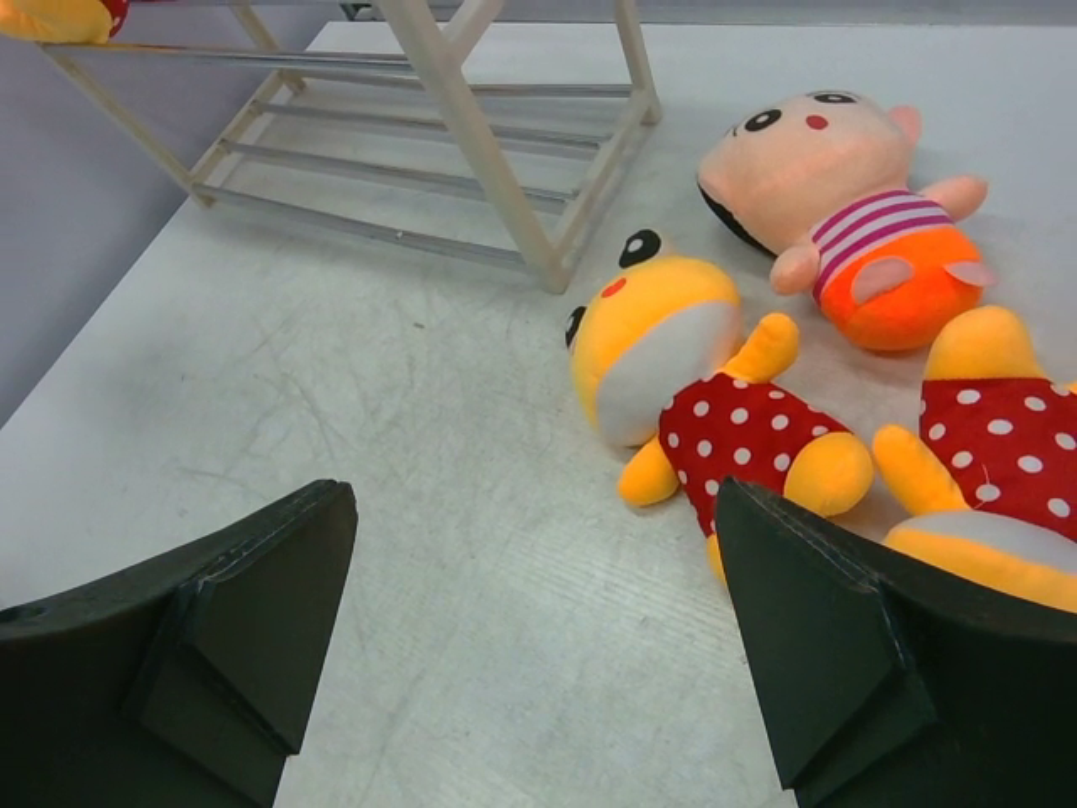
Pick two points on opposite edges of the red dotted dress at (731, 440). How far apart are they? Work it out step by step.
Real size ≈ 7.2 cm
Edges: (677, 472), (802, 400)
Apparent size = √((802 − 677)² + (472 − 400)²) = 144 px
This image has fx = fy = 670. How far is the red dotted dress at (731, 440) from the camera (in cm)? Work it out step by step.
Distance from the camera = focal length × real size ÷ apparent size = 670 × 7.2 ÷ 144 = 33.5 cm
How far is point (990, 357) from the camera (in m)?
0.29
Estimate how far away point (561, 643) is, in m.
0.36
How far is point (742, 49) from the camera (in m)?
0.54
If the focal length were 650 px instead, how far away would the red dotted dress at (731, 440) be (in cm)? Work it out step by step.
Distance from the camera = focal length × real size ÷ apparent size = 650 × 7.2 ÷ 144 = 32.5 cm
